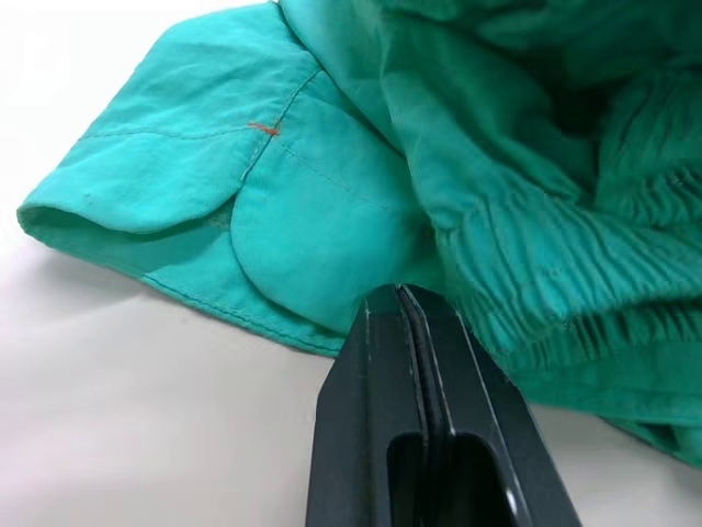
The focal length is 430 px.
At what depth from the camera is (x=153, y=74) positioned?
0.411ft

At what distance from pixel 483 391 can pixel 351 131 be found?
0.263ft

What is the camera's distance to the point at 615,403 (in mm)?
82

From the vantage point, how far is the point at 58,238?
104 millimetres

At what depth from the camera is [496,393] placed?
6.2cm

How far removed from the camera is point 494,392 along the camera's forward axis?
0.062 metres

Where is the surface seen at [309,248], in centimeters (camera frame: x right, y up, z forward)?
(-0.9, 0.3, 10.0)

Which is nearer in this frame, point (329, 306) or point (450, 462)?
point (450, 462)

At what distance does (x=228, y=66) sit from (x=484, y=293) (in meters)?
0.100

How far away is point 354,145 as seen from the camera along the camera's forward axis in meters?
0.115

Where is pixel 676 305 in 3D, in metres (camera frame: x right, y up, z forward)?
(0.051, -0.007, 0.067)

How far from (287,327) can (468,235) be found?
1.72 inches

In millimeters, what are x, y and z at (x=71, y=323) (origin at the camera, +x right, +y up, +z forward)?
(-64, -14, 99)

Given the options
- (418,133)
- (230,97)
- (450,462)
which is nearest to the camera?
(450,462)

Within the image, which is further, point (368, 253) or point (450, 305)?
point (368, 253)

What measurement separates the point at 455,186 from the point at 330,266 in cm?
3.4

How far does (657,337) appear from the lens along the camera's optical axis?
6.9cm

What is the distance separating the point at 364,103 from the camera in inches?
4.55

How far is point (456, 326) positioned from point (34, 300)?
9.7 centimetres

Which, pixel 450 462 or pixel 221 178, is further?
pixel 221 178

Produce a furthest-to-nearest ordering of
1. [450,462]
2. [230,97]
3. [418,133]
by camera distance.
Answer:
[230,97] → [418,133] → [450,462]

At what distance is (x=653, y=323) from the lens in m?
0.068
